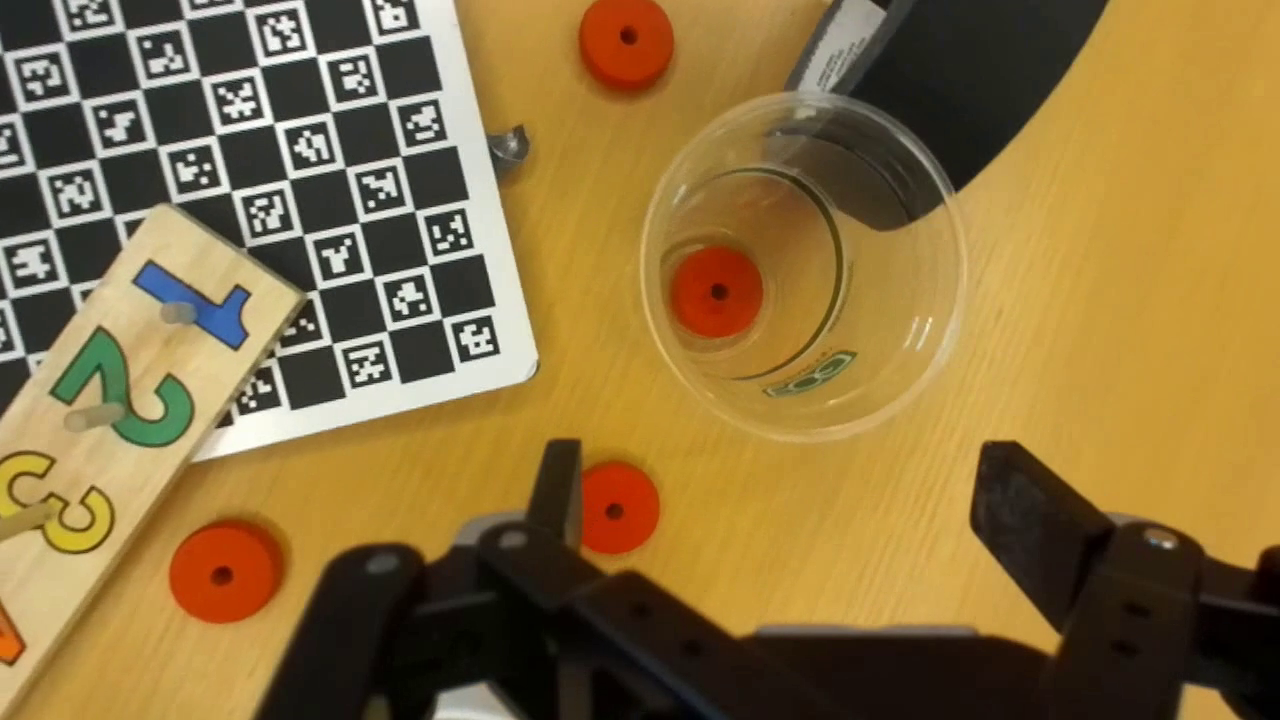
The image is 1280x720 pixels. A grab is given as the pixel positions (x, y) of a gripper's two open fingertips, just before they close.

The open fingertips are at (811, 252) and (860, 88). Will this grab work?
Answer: Yes

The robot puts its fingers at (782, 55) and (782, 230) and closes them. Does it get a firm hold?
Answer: Yes

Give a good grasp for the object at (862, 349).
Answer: [[605, 143], [744, 247]]

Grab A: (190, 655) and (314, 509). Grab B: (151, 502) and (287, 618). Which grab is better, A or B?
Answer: A

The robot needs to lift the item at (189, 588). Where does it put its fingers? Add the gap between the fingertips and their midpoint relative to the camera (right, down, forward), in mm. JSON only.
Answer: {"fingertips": [[182, 653], [284, 483]], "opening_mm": 72, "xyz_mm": [-152, 76, 273]}

